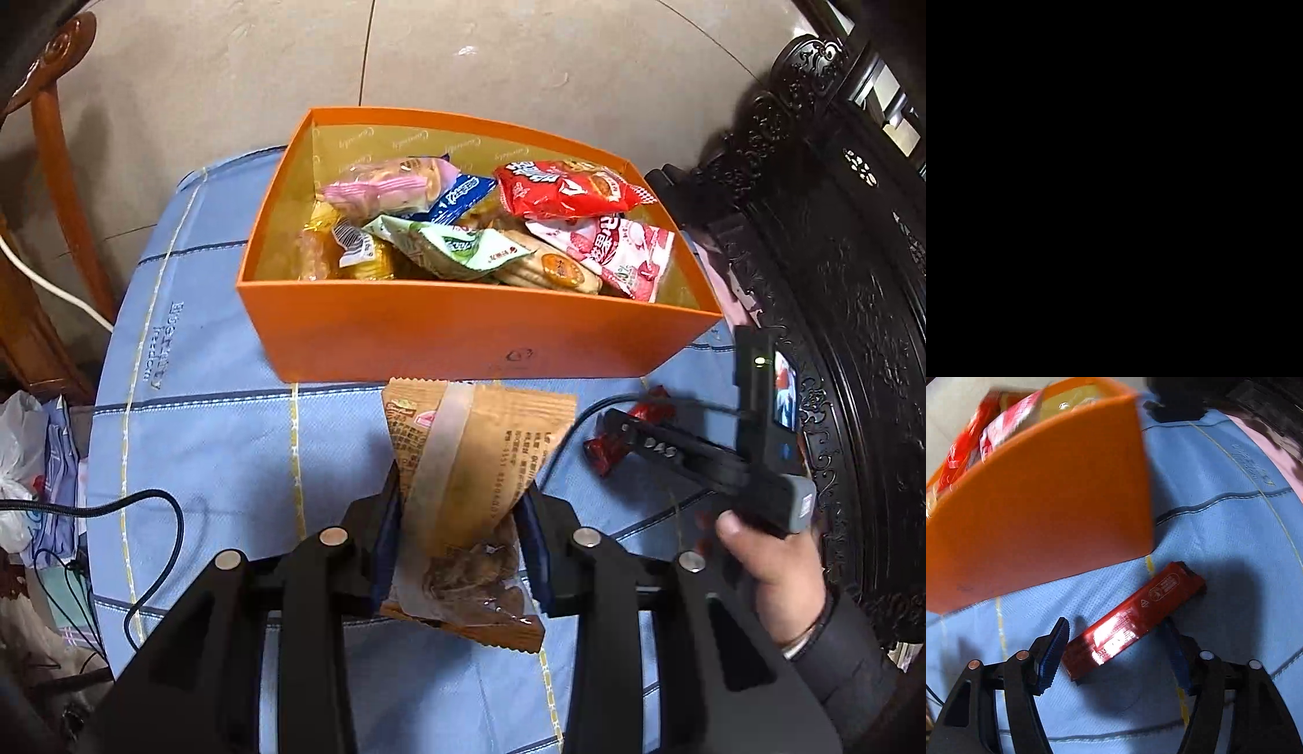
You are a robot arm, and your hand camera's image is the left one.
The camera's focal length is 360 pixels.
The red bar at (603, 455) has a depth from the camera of 263 mm.
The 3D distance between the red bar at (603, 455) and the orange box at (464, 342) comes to 145 mm.
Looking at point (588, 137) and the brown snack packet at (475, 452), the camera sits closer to the brown snack packet at (475, 452).
